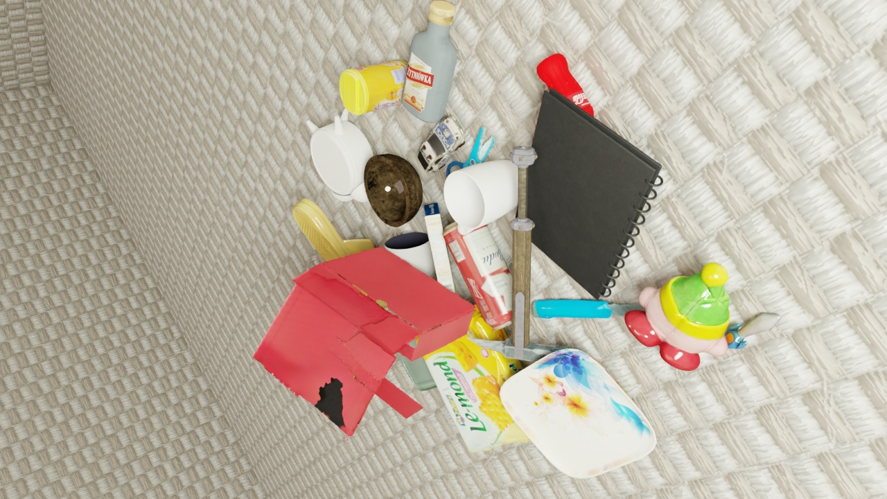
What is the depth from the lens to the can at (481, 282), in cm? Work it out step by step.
Edge pixels: (455, 222), (507, 326)
True span across the view ≈ 17.3 cm
Apparent span = √((507 − 455)² + (326 − 222)²) = 116 px
Focal length ≈ 640 px
Distance from the camera = focal length × true span ÷ apparent span = 640 × 17.3 ÷ 116 = 95.4 cm
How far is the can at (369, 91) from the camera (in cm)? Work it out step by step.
Edge pixels: (339, 90), (405, 77)
True span across the view ≈ 10.2 cm
Apparent span = √((405 − 339)² + (90 − 77)²) = 67 px
Distance from the camera = focal length × true span ÷ apparent span = 640 × 10.2 ÷ 67 = 97.4 cm
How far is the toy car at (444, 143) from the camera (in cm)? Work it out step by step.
Edge pixels: (459, 124), (422, 167)
True span across the view ≈ 8.5 cm
Apparent span = √((459 − 422)² + (167 − 124)²) = 57 px
Distance from the camera = focal length × true span ÷ apparent span = 640 × 8.5 ÷ 57 = 95.4 cm
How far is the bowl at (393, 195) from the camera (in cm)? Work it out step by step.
Edge pixels: (393, 154), (393, 227)
True span across the view ≈ 12.0 cm
Apparent span = 227 − 154 = 73 px
Distance from the camera = focal length × true span ÷ apparent span = 640 × 12.0 ÷ 73 = 105.2 cm
